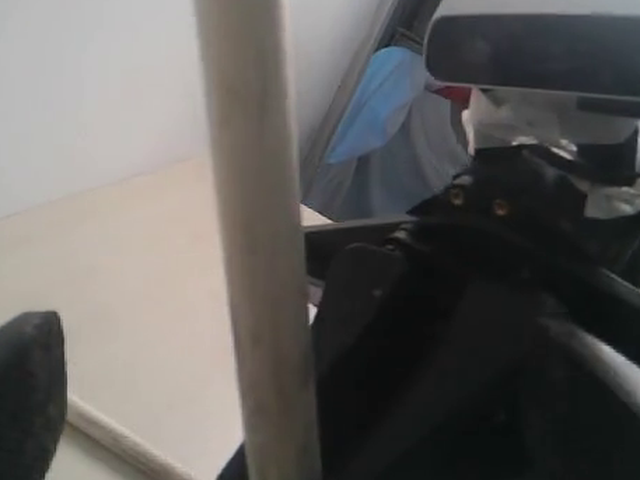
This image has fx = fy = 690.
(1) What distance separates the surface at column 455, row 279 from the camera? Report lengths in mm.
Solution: 159
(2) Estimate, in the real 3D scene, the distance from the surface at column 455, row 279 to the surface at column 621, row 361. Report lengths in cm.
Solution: 5.8
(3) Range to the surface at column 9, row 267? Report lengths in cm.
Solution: 56.0
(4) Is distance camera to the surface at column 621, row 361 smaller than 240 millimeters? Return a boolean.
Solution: true
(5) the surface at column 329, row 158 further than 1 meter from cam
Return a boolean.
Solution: true
